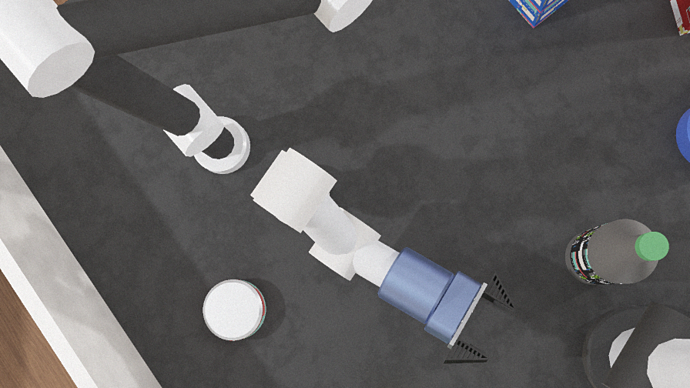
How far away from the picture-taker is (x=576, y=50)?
119.1 centimetres

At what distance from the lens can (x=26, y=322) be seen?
6.225 ft

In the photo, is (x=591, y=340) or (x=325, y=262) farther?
(x=591, y=340)

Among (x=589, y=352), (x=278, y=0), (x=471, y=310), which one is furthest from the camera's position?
(x=589, y=352)

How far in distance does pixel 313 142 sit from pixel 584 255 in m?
0.42

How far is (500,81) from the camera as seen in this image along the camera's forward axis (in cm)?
119.5

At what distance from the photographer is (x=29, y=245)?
109.4 cm

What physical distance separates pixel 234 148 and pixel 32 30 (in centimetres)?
57.0

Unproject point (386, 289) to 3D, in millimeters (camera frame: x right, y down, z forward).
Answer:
(52, 118, 1028)

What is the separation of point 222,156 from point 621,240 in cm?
55.1

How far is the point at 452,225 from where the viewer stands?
3.863ft

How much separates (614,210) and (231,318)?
559 mm

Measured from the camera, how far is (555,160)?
1176mm

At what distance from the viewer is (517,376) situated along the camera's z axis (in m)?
1.15

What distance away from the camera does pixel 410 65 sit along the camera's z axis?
1.21 meters

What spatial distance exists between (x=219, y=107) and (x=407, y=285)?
0.41 metres

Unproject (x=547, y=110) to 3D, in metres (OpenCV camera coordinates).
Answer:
(0.290, -0.120, 1.185)

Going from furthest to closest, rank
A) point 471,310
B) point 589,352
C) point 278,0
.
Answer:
point 589,352, point 471,310, point 278,0

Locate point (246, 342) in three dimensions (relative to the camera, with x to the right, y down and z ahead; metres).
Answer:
(-0.142, 0.214, 1.183)

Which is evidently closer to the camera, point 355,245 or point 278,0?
point 278,0

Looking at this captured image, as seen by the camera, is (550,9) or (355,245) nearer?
(355,245)

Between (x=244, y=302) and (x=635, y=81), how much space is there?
2.093ft

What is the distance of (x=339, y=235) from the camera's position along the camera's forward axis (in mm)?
1000
